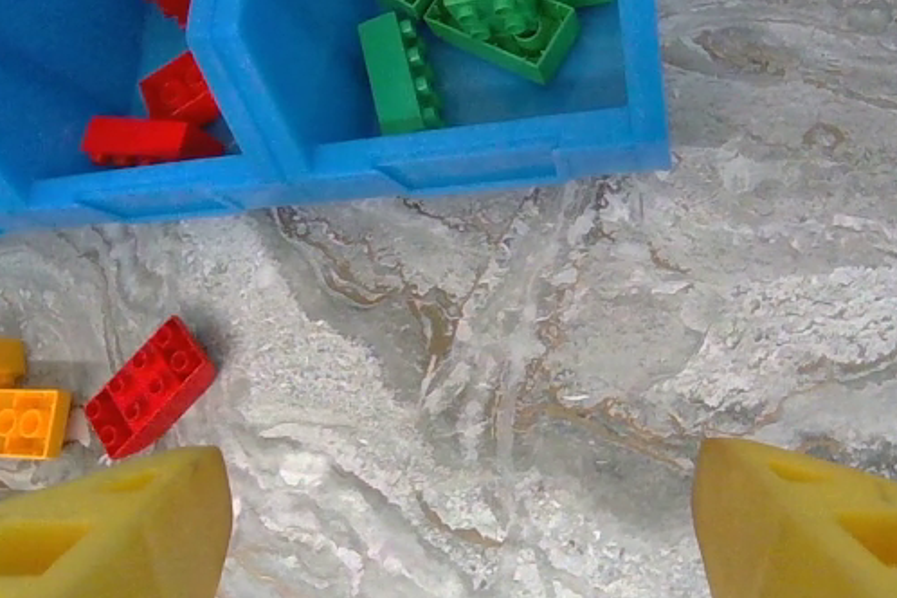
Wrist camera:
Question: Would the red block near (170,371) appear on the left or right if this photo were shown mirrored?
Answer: right

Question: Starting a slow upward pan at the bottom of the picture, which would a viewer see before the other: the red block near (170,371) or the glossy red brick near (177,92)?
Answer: the red block

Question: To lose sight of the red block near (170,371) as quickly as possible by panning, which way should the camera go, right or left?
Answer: right

